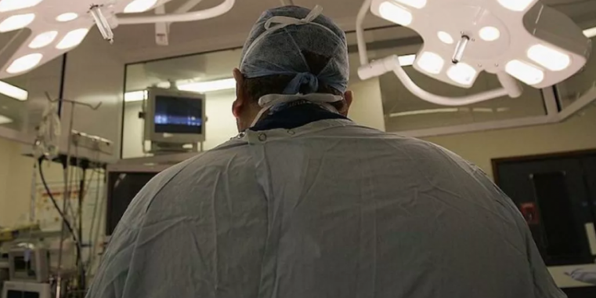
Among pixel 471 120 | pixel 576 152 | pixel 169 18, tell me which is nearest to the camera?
pixel 169 18

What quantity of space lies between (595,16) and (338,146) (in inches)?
77.2

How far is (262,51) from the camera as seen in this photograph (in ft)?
2.52

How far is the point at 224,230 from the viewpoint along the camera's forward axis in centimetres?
58

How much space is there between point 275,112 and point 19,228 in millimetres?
2312

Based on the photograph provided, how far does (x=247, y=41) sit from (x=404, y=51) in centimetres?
172

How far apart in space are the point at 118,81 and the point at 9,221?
6.65 ft

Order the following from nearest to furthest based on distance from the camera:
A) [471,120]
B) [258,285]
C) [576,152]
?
1. [258,285]
2. [471,120]
3. [576,152]

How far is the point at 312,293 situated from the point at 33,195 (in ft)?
8.50

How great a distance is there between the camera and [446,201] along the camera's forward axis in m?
0.61

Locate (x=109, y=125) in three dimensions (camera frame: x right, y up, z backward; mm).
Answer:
(-1118, 141, -2498)

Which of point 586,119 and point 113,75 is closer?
point 113,75

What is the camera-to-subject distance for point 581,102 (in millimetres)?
1887

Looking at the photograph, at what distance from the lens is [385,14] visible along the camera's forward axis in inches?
57.7

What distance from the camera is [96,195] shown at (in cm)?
264

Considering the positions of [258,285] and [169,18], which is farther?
[169,18]

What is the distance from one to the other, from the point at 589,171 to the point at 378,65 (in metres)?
2.47

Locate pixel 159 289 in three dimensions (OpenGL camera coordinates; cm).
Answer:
(-18, -18, -55)

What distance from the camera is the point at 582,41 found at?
138cm

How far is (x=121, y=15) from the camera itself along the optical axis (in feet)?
5.15

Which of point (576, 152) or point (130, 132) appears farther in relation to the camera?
point (576, 152)

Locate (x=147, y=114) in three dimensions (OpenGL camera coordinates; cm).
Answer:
(-85, 20, -240)

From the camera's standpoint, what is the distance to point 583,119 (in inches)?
132
